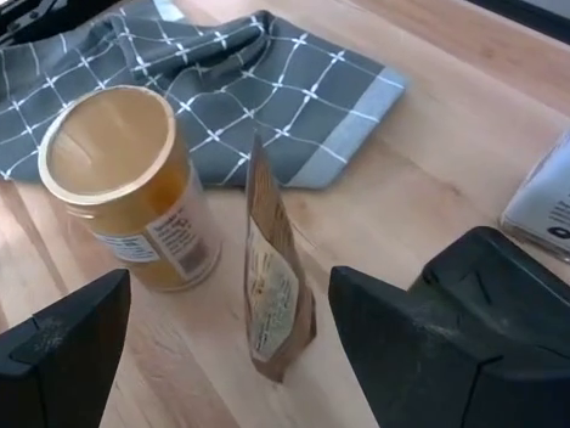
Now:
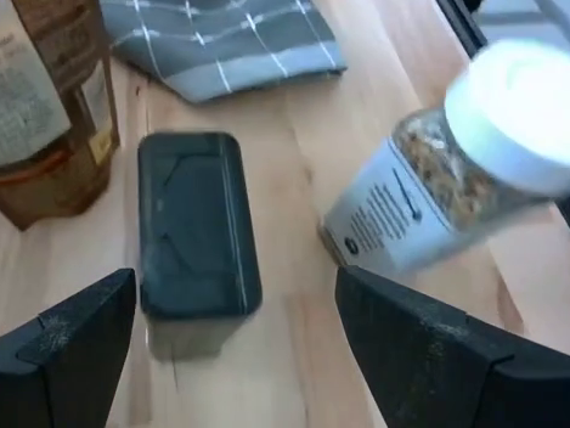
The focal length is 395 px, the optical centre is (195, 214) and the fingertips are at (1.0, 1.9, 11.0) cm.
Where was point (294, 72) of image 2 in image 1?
[382, 114]
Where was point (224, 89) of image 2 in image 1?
[341, 163]
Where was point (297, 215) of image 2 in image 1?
[468, 224]
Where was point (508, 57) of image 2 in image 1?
out of view
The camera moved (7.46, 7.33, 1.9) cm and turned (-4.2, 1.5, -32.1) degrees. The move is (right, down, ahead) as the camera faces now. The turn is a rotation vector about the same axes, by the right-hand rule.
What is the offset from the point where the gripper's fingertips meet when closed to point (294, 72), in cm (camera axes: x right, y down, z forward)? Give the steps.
Same point in image 1: (382, 114)
Lens distortion: small
Corrected for the turn = (382, 114) rotated by (4.2, -1.5, 32.1) degrees = (404, 198)
Disparity in y = 198 - 72 = 126 px
Pixels from centre = 198 - 214 = -16 px
Depth = (focal length * move down - pixels from centre * move ahead) / disparity = (395 * 7.33 - (-16) * 1.9) / 126 = (2895.35 - (-30.4)) / 126 = 2925.75 / 126 = 23.2 cm
Right of the camera = (x - centre x) * depth / focal length = (294 - 195) * 23.2 / 395 = 5.8 cm
Down from the camera = (y - centre y) * depth / focal length = (72 - 214) * 23.2 / 395 = -8.3 cm
From the fingertips = (right, down, depth) - fingertips = (5.8, -8.3, 23.2) - (1.0, 1.9, 11.0) = (4.8, -10.2, 12.2) cm
Between the fingers? no
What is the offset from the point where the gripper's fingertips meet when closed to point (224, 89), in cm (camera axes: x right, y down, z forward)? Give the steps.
Same point in image 1: (341, 163)
Lens distortion: small
Corrected for the turn = (341, 163) rotated by (4.2, -1.5, 32.1) degrees = (343, 218)
Disparity in y = 218 - 89 = 129 px
Pixels from centre = 218 - 214 = 4 px
Depth = (focal length * move down - pixels from centre * move ahead) / disparity = (395 * 7.33 - 4 * 1.9) / 129 = (2895.35 - 7.6) / 129 = 2887.75 / 129 = 22.4 cm
Right of the camera = (x - centre x) * depth / focal length = (224 - 195) * 22.4 / 395 = 1.6 cm
Down from the camera = (y - centre y) * depth / focal length = (89 - 214) * 22.4 / 395 = -7.1 cm
From the fingertips = (right, down, depth) - fingertips = (1.6, -7.1, 22.4) - (1.0, 1.9, 11.0) = (0.6, -9.0, 11.4) cm
Between the fingers? no
